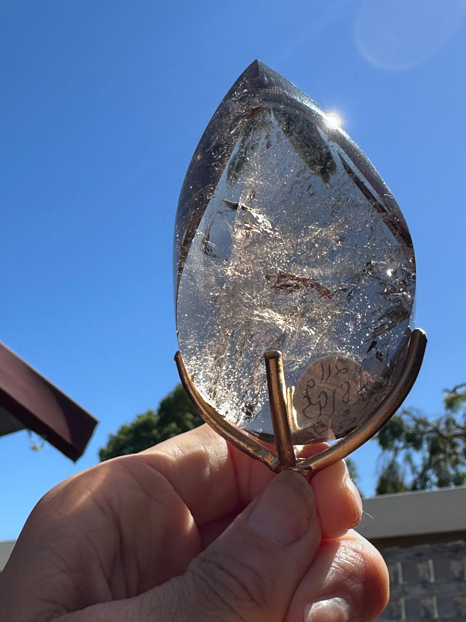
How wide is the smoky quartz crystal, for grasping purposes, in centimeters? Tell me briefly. Close to 6.2 cm.
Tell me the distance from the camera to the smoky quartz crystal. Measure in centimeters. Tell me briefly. 21.0 cm.
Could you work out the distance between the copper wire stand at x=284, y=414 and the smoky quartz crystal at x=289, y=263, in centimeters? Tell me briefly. Roughly 3.9 cm in a straight line.
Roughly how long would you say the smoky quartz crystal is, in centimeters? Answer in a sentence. I'd say 10.0 cm.
